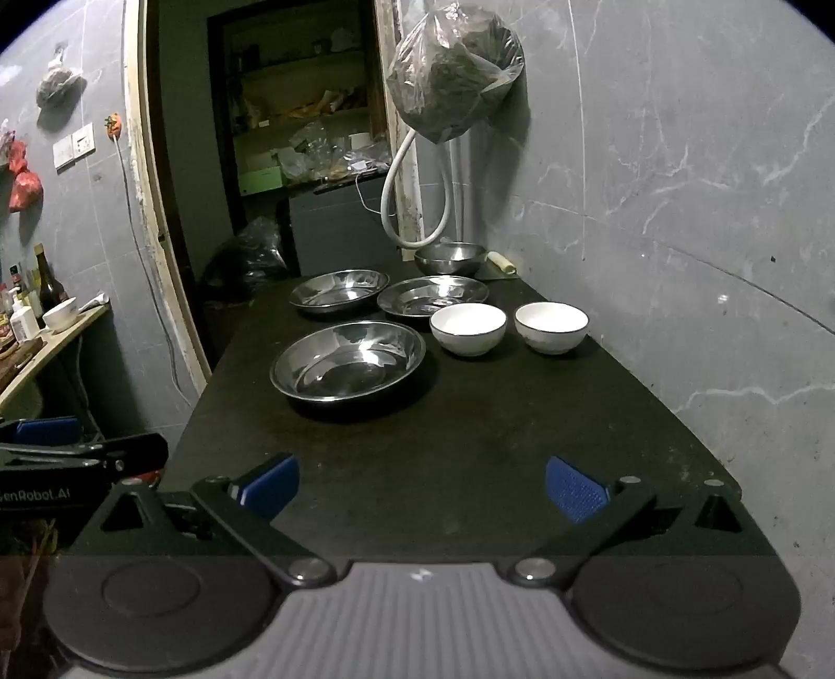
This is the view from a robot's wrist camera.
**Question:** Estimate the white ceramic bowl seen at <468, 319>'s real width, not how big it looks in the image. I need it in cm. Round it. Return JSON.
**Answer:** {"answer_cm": 8}

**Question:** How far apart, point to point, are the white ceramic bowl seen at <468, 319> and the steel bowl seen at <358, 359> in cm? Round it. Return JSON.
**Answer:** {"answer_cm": 14}

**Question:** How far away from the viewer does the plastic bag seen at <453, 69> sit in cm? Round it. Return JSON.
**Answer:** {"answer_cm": 44}

